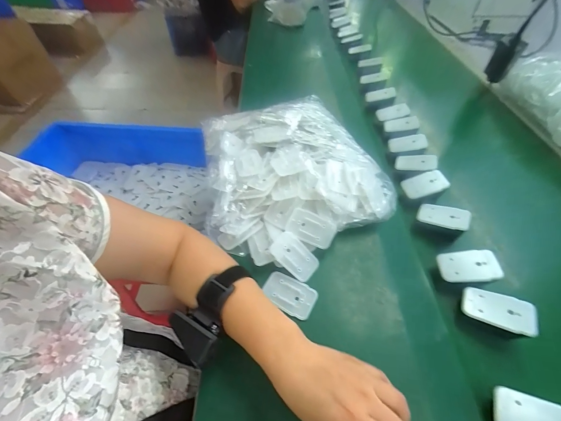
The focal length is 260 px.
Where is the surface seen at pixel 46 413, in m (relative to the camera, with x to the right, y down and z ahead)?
(-0.159, 0.138, 0.176)

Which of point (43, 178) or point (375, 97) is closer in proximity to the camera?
point (43, 178)

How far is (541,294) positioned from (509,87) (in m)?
0.479

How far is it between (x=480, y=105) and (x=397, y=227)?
0.518 metres

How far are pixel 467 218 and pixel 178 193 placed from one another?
63.3cm

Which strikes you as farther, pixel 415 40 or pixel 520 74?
pixel 415 40

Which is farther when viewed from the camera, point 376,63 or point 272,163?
point 376,63

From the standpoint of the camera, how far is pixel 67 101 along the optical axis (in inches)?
66.49

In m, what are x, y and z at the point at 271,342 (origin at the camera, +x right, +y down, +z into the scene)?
(-0.008, 0.127, 0.244)

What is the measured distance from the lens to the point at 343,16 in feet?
2.737

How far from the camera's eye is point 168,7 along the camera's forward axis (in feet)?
5.777

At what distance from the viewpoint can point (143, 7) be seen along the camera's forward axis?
1956 mm

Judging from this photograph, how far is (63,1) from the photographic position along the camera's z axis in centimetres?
175.8

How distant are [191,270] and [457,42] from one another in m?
1.007

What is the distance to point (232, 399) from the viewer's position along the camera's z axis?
10.86 inches

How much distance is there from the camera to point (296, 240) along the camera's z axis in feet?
1.210

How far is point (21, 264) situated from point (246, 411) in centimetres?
24.4

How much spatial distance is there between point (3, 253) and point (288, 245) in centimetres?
27.3

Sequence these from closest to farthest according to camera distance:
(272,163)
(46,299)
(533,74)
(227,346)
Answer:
(46,299), (227,346), (272,163), (533,74)

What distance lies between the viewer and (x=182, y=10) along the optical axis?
1734 mm

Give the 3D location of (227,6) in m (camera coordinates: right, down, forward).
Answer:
(-0.210, -0.806, 1.037)

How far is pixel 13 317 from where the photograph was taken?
0.551 feet

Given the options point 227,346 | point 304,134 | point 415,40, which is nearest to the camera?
point 227,346
